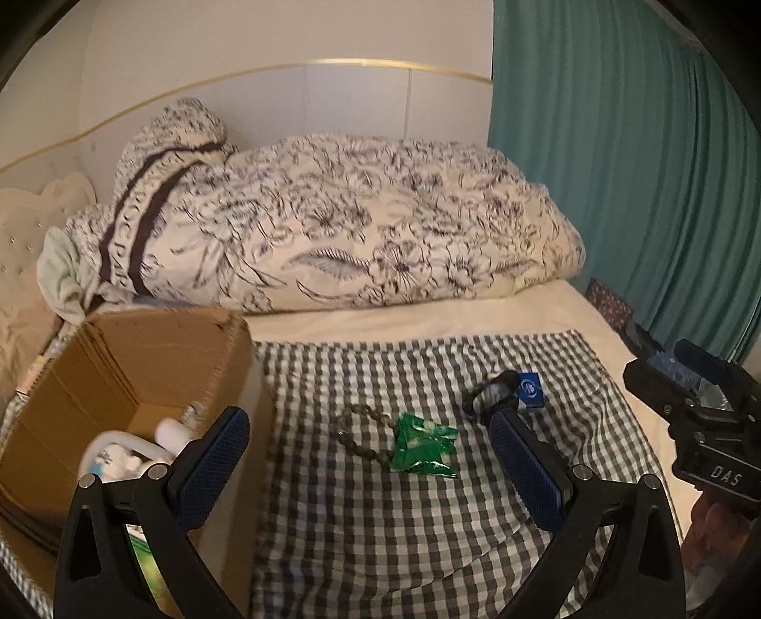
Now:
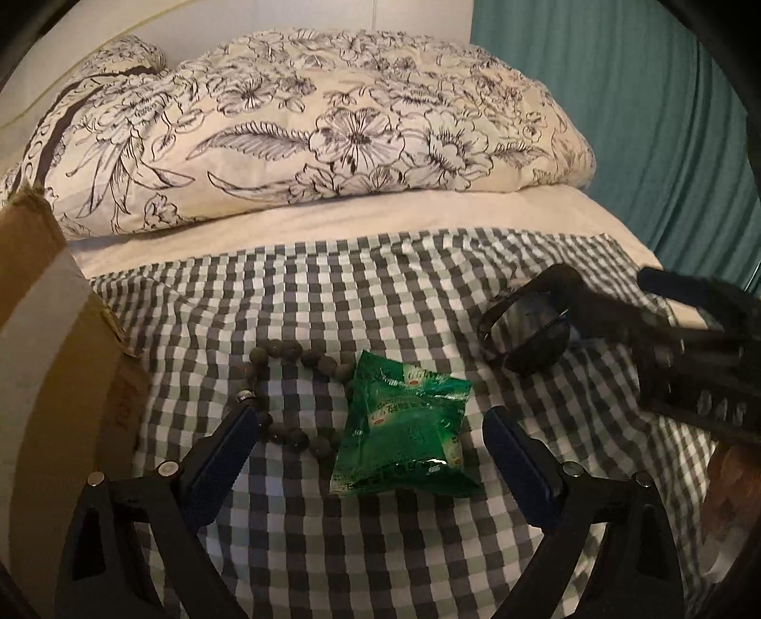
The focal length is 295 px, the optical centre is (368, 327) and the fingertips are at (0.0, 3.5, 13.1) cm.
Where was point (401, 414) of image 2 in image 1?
[422, 442]
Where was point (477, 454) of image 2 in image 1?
[459, 465]
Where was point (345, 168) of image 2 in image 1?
[391, 289]
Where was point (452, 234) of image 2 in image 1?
[457, 342]
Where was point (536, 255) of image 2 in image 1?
[511, 354]
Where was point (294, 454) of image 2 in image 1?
[368, 461]
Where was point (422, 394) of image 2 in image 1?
[433, 434]
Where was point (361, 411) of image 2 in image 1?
[403, 441]
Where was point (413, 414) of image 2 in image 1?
[428, 443]
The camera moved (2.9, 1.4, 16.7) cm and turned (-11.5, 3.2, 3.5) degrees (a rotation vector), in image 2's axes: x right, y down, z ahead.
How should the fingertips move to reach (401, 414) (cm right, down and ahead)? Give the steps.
Match in image 1: (422, 442)
Lens distortion: too large to triangulate
Depth ≈ 13.7 cm
Right of the camera ≈ 1.6 cm
Down from the camera ≈ 4.2 cm
From the fingertips = (right, down, depth) − fingertips = (1.6, 4.2, 13.7) − (0.0, 3.5, 13.1) = (1.6, 0.7, 0.6) cm
Between the fingers? yes
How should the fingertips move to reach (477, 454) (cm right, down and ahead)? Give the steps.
Match in image 1: (459, 465)
Lens distortion: too large to triangulate
Depth ≈ 14.2 cm
Right of the camera ≈ 5.9 cm
Down from the camera ≈ 6.9 cm
From the fingertips = (right, down, depth) − fingertips = (5.9, 6.9, 14.2) − (0.0, 3.5, 13.1) = (5.9, 3.4, 1.1) cm
Between the fingers? no
